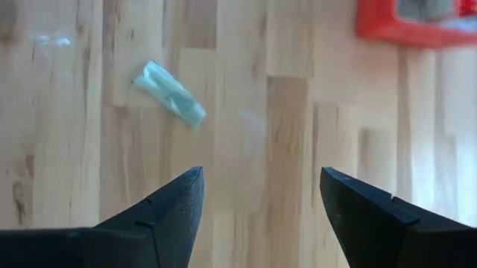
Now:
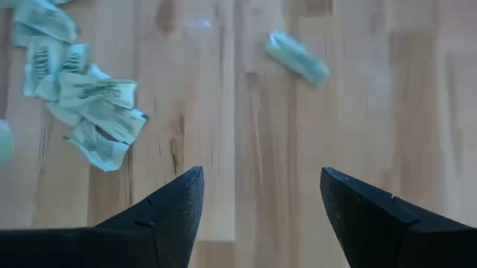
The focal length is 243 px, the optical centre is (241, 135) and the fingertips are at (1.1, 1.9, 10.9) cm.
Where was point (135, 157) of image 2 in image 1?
out of view
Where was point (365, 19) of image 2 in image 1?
[247, 60]
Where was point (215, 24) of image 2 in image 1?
[78, 45]
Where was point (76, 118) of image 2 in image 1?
out of view
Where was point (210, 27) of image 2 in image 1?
[71, 47]
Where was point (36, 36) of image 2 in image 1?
out of view
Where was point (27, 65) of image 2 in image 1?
out of view
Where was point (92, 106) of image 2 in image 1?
out of view
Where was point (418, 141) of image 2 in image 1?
[283, 184]
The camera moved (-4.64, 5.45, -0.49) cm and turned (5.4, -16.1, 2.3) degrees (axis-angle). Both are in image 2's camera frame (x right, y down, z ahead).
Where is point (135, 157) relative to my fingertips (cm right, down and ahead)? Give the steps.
Match in image 1: out of view, so can't triangulate
Estimated depth: about 21.3 cm
Right of the camera = (x - centre x) * depth / focal length = (135 - 241) * 21.3 / 243 = -9.3 cm
Down from the camera = (y - centre y) * depth / focal length = (157 - 135) * 21.3 / 243 = 1.9 cm
Offset = (right, down, depth) - fingertips = (-9.3, 1.9, 21.3) - (1.1, 1.9, 10.9) = (-10.4, 0.0, 10.4) cm
If I closed now, would that point be between the fingertips? no
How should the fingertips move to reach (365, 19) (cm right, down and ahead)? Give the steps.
Match in image 1: (247, 60)
Lens distortion: small
With the camera's turn undone = (247, 60) rotated by (-5.4, 16.1, -2.3) degrees = (314, 80)
Parallax in y = 80 - 19 = 61 px
Pixels from centre = 80 - 135 = -55 px
Depth = (focal length * move down - pixels from centre * move ahead) / parallax = (243 * 5.45 - (-55) * (-0.49)) / 61 = (1324.35 - 26.95) / 61 = 1297.4 / 61 = 21.3 cm
Right of the camera: about 11.0 cm
Down from the camera: about -10.3 cm
Offset = (right, down, depth) - fingertips = (11.0, -10.3, 21.3) - (1.1, 1.9, 10.9) = (9.9, -12.2, 10.4) cm
If I closed now, would that point be between the fingertips? no
